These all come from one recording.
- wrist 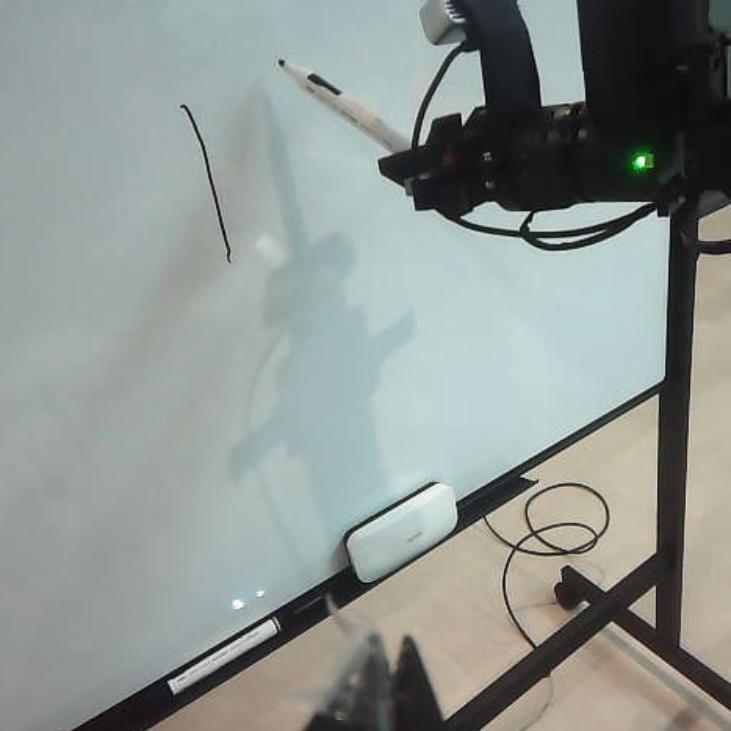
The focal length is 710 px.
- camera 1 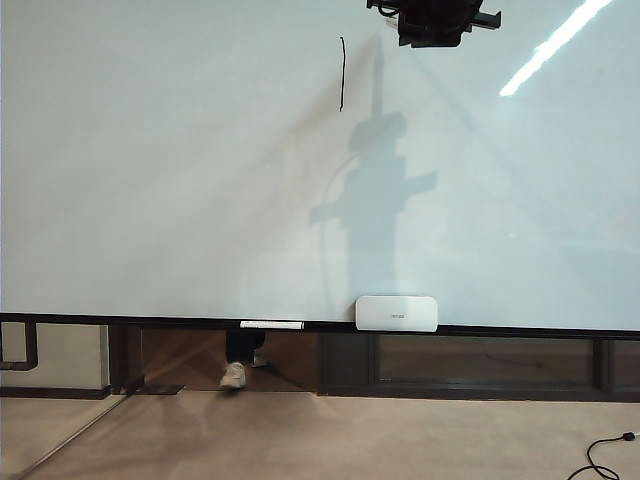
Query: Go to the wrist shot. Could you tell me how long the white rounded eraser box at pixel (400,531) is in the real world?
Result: It measures roughly 13.5 cm.
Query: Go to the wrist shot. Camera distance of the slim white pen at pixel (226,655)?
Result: Maybe 67.4 cm.
